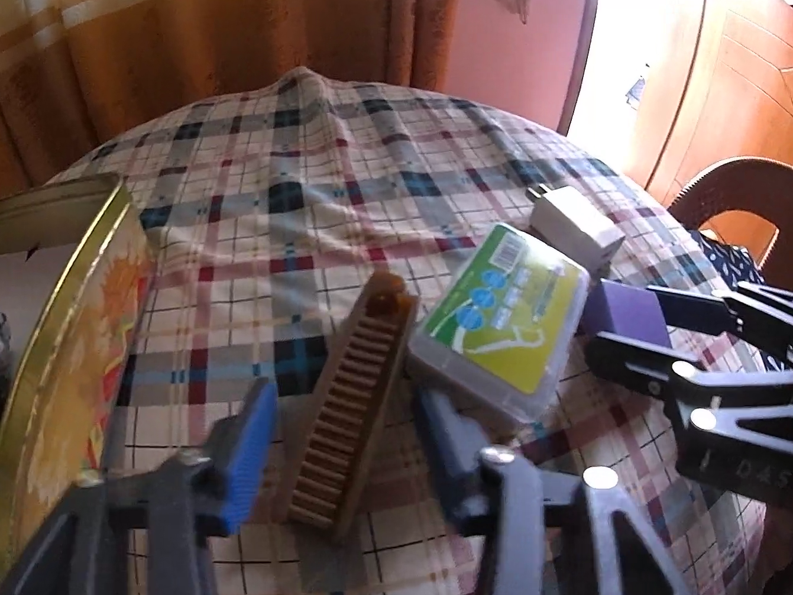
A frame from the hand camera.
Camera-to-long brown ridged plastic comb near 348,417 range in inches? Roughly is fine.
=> 4 in
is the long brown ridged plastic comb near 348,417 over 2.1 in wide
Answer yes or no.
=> No
